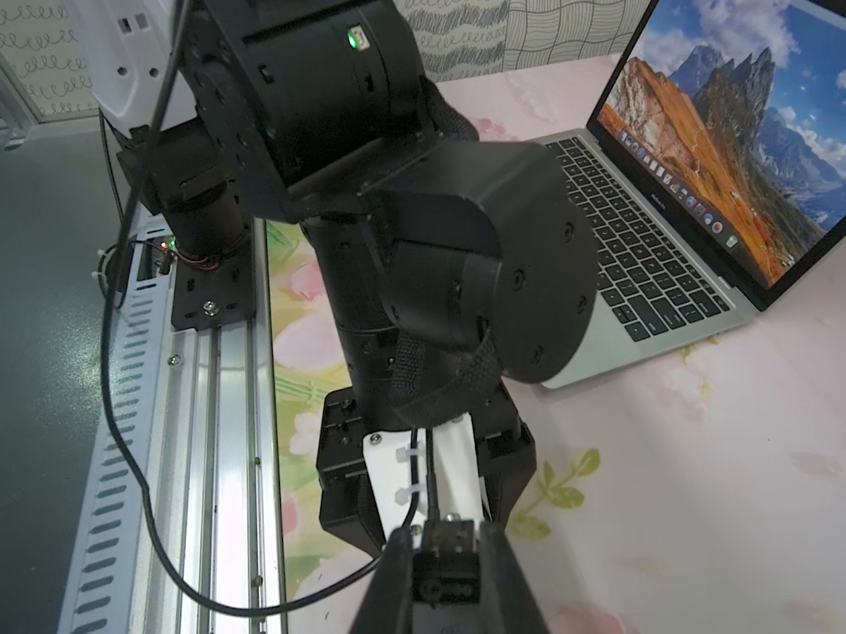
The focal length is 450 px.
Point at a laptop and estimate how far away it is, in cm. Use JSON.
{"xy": [777, 104], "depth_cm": 38.5}
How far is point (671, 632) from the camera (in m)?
0.270
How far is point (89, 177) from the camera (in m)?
0.536
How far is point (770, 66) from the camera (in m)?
0.388
